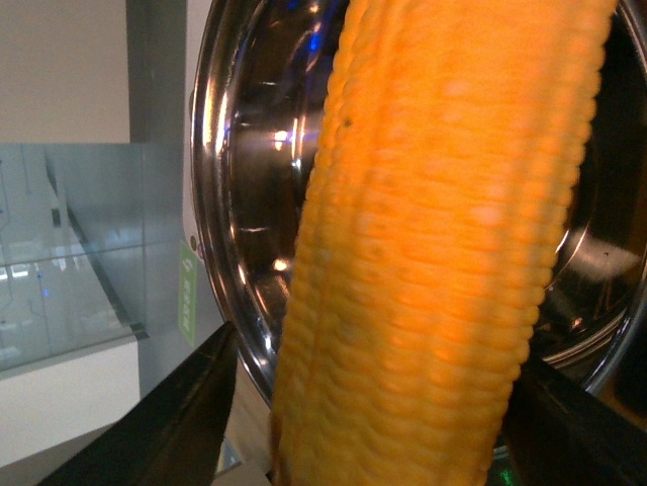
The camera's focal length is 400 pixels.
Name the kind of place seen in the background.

An indoor space with glass panels.

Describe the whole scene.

A large ear of yellow corn fills the middle of the view, with a shiny, round metal container behind it. Dark, blurry gripper fingers show near the bottom on both sides. Pale surfaces, glass panels and a small green label are visible on the left.

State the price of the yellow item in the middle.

Can't tell its price from the photo.

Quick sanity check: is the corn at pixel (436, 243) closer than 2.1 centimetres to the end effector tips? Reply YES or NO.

NO

